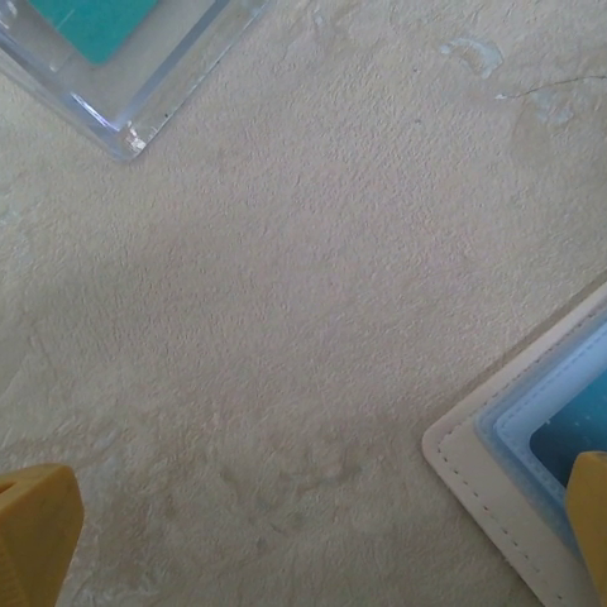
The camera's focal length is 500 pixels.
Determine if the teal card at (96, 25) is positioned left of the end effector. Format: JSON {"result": true}
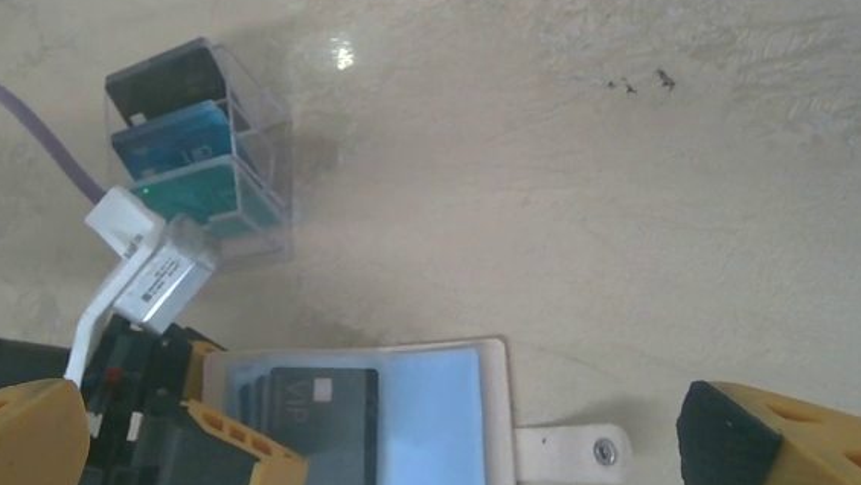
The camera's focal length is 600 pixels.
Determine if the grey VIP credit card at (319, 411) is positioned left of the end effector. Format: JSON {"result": true}
